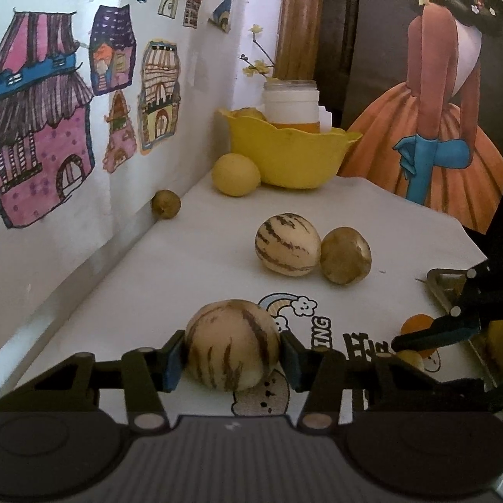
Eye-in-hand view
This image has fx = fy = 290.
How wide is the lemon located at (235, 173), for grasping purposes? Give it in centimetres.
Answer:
roughly 6.3 centimetres
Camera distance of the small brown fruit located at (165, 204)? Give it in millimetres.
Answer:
It's about 275 millimetres away.
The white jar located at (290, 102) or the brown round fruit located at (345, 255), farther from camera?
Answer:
Looks like the white jar.
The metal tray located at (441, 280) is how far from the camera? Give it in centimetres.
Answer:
Maybe 24.7 centimetres.
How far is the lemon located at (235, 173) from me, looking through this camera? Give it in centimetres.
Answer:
It's 34.2 centimetres away.
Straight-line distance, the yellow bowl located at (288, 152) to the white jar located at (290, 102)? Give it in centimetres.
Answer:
Approximately 7.7 centimetres.
